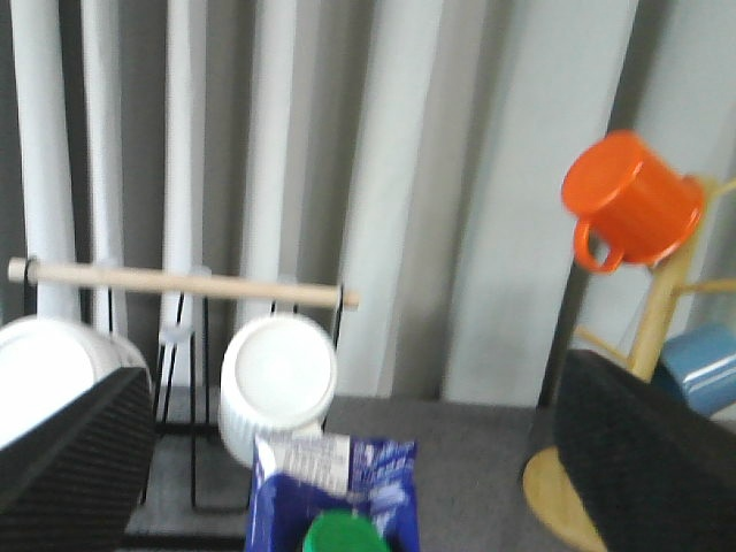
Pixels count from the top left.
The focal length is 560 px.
What distance is the spot at pixel column 277, row 171 from the camera at?
Answer: Approximately 50.7 cm.
Guess how far the spot at pixel column 697, row 404 is from the lens.
Answer: It's roughly 46.6 cm from the lens.
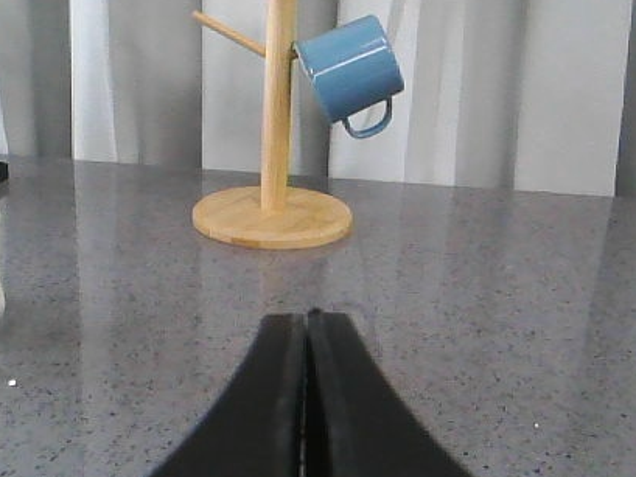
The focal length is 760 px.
What distance is the spot at pixel column 610, row 39 from the camera at?
Answer: Approximately 70.0 cm.
Guess how far the spot at pixel column 38, row 414 is from the lens.
Answer: It's roughly 36.9 cm from the lens.
